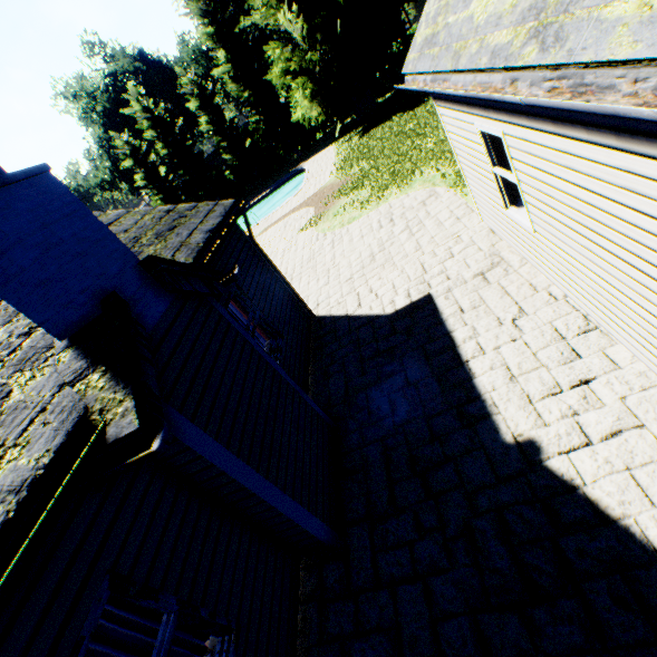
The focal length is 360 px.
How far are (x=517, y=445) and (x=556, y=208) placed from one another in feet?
9.39

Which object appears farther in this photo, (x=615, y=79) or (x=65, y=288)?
(x=65, y=288)

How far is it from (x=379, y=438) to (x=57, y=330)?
433 centimetres

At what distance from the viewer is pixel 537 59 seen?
271 cm

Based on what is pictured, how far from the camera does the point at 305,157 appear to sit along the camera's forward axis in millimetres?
35124

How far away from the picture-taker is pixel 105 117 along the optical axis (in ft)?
155

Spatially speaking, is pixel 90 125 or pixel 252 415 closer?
pixel 252 415

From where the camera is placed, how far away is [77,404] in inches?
119

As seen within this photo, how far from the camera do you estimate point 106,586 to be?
272cm

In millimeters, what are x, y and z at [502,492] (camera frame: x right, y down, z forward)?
(1963, 1851, 4000)

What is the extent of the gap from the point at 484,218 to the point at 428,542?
6.71m

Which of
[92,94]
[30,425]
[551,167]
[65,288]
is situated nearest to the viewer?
[30,425]

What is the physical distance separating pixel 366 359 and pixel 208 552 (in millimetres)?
4358

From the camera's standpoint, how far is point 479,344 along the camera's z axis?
5756mm

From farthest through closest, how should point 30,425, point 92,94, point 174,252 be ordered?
point 92,94 > point 174,252 > point 30,425

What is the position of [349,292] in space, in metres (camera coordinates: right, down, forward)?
(0.57, -0.95, 9.57)

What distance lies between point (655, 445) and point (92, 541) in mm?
5203

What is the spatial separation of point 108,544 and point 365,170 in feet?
59.5

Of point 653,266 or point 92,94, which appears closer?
point 653,266

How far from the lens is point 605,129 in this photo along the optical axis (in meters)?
2.76

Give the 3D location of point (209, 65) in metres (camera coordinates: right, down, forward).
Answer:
(-14.06, -31.00, 42.66)

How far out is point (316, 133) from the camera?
3945 centimetres

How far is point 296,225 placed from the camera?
18.0 metres
